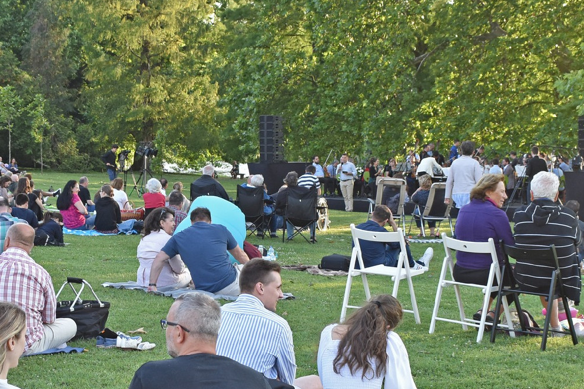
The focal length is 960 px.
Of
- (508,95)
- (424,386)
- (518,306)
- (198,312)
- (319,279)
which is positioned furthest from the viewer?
(508,95)

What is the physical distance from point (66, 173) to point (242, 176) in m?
8.47

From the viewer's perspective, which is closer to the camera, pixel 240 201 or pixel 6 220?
pixel 6 220

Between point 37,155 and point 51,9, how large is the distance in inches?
329

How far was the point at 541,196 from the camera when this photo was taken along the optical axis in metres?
8.69

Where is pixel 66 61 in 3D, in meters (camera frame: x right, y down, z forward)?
(-12.17, -7.20, 51.17)

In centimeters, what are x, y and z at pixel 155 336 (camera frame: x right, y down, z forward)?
(-122, 128, 848)

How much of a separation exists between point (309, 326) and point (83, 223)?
1032cm

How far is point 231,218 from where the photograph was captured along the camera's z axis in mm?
11567

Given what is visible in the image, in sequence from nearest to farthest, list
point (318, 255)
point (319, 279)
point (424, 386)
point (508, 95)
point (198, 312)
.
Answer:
point (198, 312) → point (424, 386) → point (319, 279) → point (318, 255) → point (508, 95)

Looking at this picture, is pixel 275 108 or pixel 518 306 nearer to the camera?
pixel 518 306

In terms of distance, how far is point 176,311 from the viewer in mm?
3825

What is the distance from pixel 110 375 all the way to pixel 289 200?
10344 mm

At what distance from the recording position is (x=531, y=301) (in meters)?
11.4

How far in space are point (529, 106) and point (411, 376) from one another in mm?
18569

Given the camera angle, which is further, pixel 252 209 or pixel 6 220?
pixel 252 209

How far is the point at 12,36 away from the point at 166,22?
1785cm

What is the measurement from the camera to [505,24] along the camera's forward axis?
22900 mm

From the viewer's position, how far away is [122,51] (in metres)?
42.3

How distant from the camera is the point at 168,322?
152 inches

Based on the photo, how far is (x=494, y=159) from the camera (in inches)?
1116

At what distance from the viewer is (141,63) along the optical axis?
138 feet

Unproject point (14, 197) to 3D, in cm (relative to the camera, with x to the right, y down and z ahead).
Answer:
(-490, 4, 1655)
